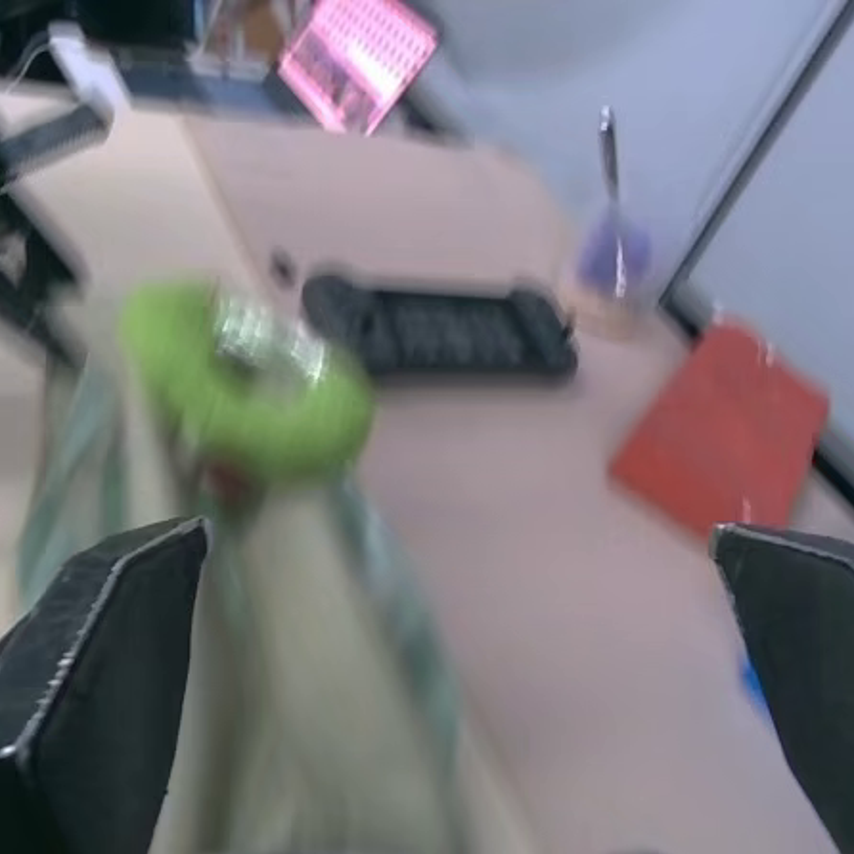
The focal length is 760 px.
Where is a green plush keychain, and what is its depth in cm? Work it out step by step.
Pixel: (267, 401)
Edge pixels: (121, 321), (361, 449)
Apparent size = sqrt((361 - 121)^2 + (449 - 321)^2) = 272 px
Physical size ≈ 8.0 cm
Distance = focal length * physical size / apparent size = 760 * 8.0 / 272 = 22.4 cm
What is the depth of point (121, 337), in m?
0.224
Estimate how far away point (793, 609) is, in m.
0.086
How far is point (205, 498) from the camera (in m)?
0.215
